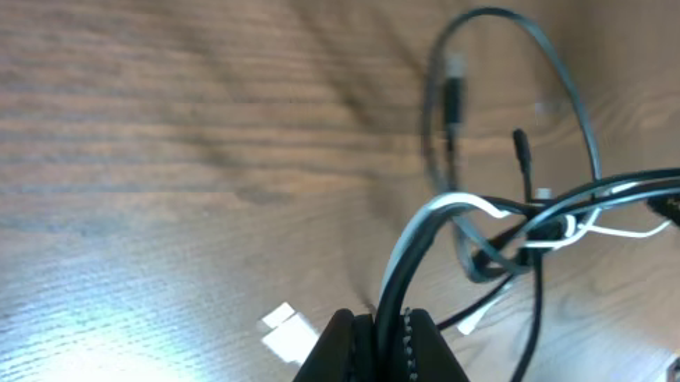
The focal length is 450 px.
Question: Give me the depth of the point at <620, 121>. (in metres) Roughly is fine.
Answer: From where the picture was taken, the point at <620, 121> is about 0.56 metres away.

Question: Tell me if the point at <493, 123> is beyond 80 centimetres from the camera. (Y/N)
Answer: N

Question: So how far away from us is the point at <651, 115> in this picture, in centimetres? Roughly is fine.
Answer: The camera is separated from the point at <651, 115> by 61 centimetres.

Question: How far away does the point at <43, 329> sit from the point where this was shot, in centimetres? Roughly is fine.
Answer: Relative to the camera, the point at <43, 329> sits at a depth of 23 centimetres.

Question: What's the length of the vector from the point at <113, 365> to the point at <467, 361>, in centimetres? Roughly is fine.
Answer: Between the point at <113, 365> and the point at <467, 361>, the distance is 31 centimetres.

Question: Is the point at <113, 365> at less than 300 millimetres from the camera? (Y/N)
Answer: Y

